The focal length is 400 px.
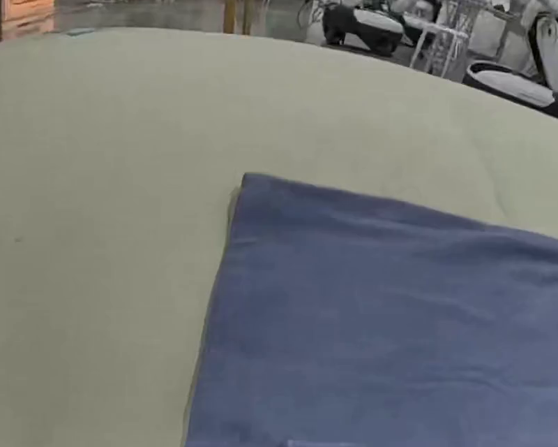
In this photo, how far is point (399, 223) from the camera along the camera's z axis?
242 mm

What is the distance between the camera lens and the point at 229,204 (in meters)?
0.25

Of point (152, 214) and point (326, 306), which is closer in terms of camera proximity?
point (326, 306)

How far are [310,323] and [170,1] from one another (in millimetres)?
6767

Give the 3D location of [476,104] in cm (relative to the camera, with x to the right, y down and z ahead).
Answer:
(33.2, -22.4, 62.6)

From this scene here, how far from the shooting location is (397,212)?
25.1 cm

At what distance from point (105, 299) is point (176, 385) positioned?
60 mm

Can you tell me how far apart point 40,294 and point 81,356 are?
48 millimetres

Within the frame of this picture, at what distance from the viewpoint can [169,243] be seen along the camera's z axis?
0.21 metres

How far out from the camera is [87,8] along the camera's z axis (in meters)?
5.34

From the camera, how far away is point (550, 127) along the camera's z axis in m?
0.65

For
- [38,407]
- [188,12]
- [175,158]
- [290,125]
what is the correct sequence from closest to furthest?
[38,407] < [175,158] < [290,125] < [188,12]

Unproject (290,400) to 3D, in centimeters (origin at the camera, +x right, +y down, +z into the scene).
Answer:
(0.3, 6.7, 14.0)

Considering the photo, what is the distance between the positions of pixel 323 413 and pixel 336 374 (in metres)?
0.02

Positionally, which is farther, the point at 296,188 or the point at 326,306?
the point at 296,188

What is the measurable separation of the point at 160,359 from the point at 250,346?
0.04 metres

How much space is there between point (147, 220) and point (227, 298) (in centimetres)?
8.0

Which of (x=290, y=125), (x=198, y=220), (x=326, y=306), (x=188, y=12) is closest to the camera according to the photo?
(x=326, y=306)

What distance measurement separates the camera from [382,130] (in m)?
0.40

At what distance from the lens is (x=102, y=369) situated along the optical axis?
0.14 meters

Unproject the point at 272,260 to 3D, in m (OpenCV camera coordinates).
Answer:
(-0.004, 0.019, 0.205)

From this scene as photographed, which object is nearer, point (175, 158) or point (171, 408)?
point (171, 408)

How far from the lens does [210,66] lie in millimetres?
542
